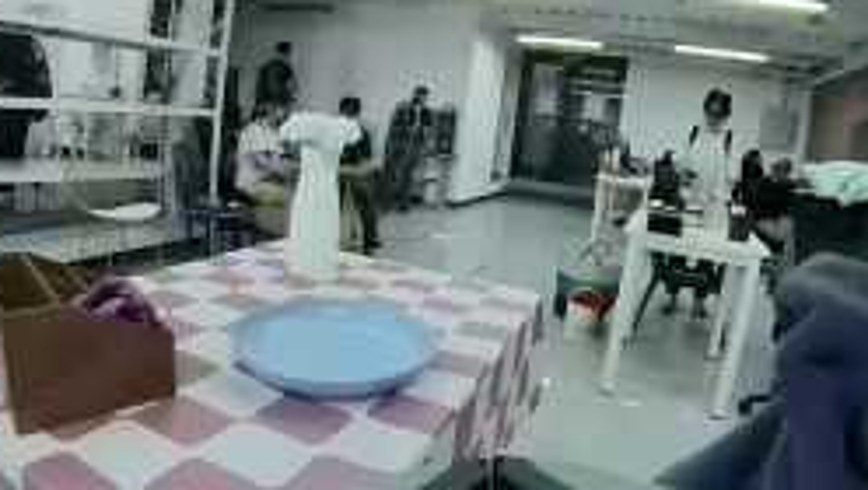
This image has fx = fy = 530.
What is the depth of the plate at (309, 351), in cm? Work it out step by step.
Real span ≈ 24.4 cm
Edges: (236, 350), (435, 350)
Span in the image = 435 − 236 = 199 px
Depth = focal length × real span ÷ span in the image = 530 × 24.4 ÷ 199 = 65.0 cm
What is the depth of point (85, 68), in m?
4.539
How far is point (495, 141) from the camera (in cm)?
612.6
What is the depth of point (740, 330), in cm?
213.9
